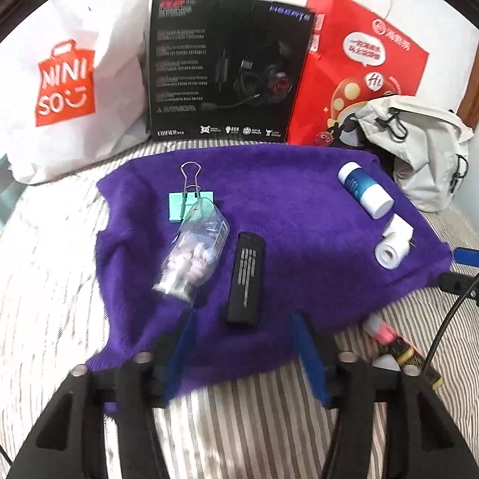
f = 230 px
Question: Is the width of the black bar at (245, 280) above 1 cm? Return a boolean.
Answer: True

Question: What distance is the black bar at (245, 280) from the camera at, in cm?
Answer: Approximately 16.5 cm.

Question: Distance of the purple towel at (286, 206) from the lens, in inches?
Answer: Approximately 9.2 in.

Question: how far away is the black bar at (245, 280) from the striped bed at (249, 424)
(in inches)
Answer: Approximately 4.1 in.

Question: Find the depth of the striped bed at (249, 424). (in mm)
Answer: Approximately 119 mm.

